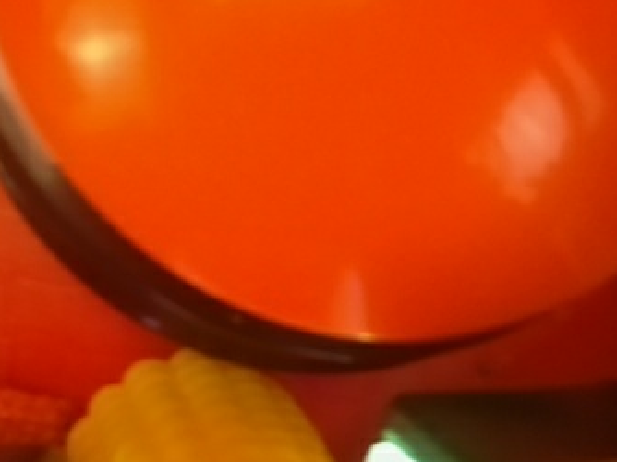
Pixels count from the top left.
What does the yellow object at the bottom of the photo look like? an ear of corn
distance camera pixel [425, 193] 50 mm.
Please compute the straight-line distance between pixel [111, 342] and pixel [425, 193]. 47 mm.
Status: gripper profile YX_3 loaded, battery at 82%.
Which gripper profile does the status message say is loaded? The loaded gripper profile is YX_3.
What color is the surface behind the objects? The surface behind the objects is red.
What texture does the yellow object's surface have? rows of rounded bumps
